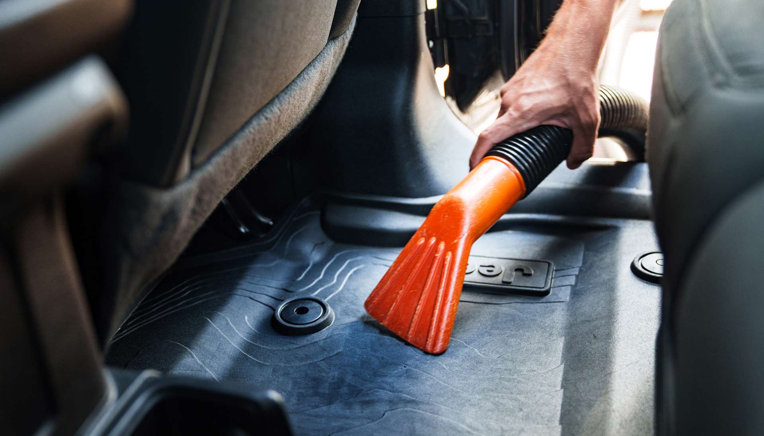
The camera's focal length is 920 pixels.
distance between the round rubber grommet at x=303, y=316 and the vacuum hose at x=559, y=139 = 12.2 inches
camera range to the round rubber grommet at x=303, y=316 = 34.9 inches
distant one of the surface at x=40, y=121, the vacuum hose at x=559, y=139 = the vacuum hose at x=559, y=139
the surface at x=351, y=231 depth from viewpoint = 40.2 inches
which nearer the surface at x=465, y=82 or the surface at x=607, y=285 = the surface at x=607, y=285
